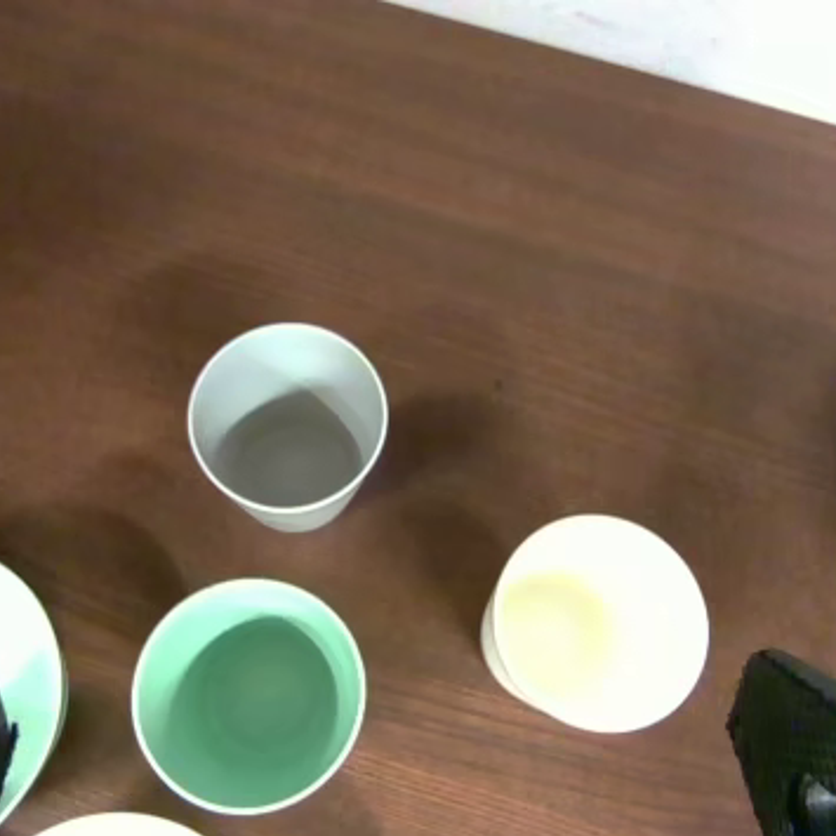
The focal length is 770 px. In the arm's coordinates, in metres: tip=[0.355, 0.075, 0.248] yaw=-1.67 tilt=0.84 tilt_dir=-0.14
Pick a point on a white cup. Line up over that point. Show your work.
White cup: pixel (290, 399)
Going straight down, the gripper lands at: (349, 722)
Error right in the picture ≈ -0.029 m
Error up in the picture ≈ 0.142 m
Picture right, in the arm's axes = (cos(yaw), sin(yaw)) = (cos(-1.67), sin(-1.67)) = (-0.099, -0.995)
Picture up, in the arm's axes = (-sin(yaw), cos(yaw)) = (0.995, -0.099)
Move = error right × picture right + error up × picture up = -0.029 × (-0.099, -0.995) + 0.142 × (0.995, -0.099) = (0.144, 0.015) m
Goal = tip + move = (0.355, 0.075) + (0.144, 0.015) = (0.499, 0.090) m
Length of the move = √(0.144² + 0.015²) = 0.145 m
Lined up before the move (within 0.02 m)? 0.145 ≥ 0.02, so no
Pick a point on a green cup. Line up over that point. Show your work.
Green cup: pixel (248, 686)
Going straight down, the gripper lands at: (349, 722)
Error right in the picture ≈ -0.043 m
Error up in the picture ≈ 0.016 m
Picture right, in the arm's axes = (cos(yaw), sin(yaw)) = (cos(-1.67), sin(-1.67)) = (-0.099, -0.995)
Picture up, in the arm's axes = (-sin(yaw), cos(yaw)) = (0.995, -0.099)
Move = error right × picture right + error up × picture up = -0.043 × (-0.099, -0.995) + 0.016 × (0.995, -0.099) = (0.020, 0.041) m
Goal = tip + move = (0.355, 0.075) + (0.020, 0.041) = (0.375, 0.116) m
Length of the move = √(0.020² + 0.041²) = 0.046 m
Lined up before the move (within 0.02 m)? 0.046 ≥ 0.02, so no
